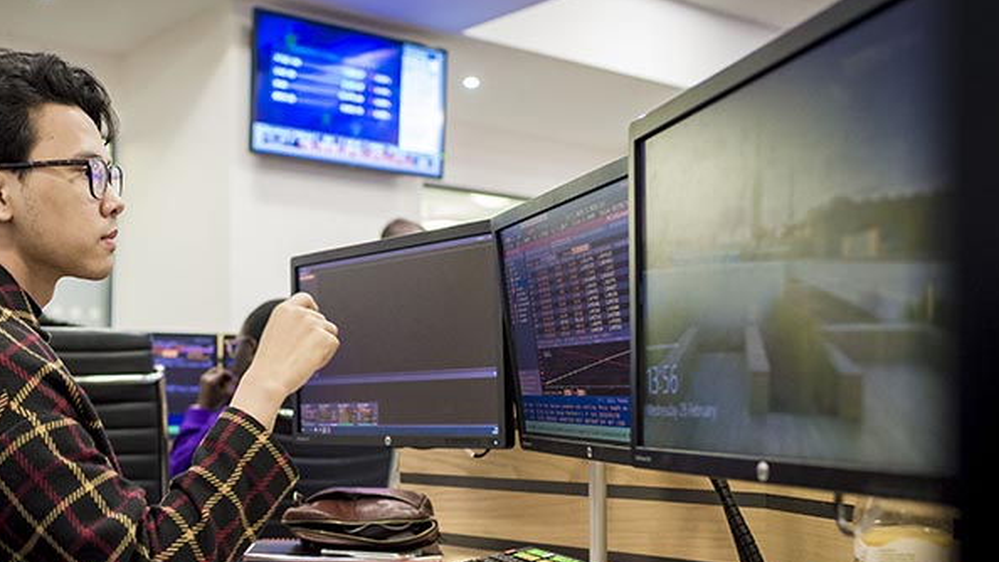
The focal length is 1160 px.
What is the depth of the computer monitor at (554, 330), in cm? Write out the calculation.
Endpoints: (615, 159), (620, 464)
True span ~ 38.5 cm
Span in pixels = sqrt((620 - 615)**2 + (464 - 159)**2) = 305 px
Depth = focal length * true span / span in pixels = 1160 * 38.5 / 305 = 146.4 cm
